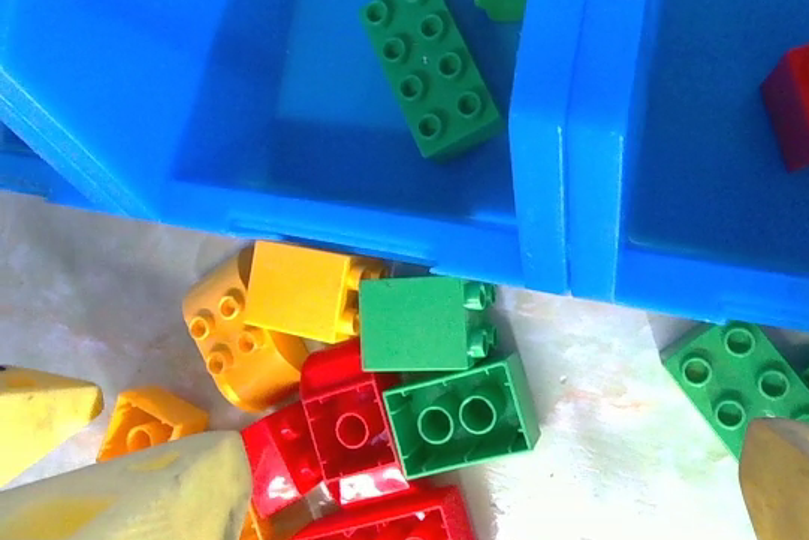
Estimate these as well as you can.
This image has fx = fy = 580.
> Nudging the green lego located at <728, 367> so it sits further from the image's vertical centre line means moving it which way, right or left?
right
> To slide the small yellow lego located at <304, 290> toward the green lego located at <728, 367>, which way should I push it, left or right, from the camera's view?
right
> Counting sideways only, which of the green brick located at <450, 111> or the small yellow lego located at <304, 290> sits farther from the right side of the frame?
the small yellow lego
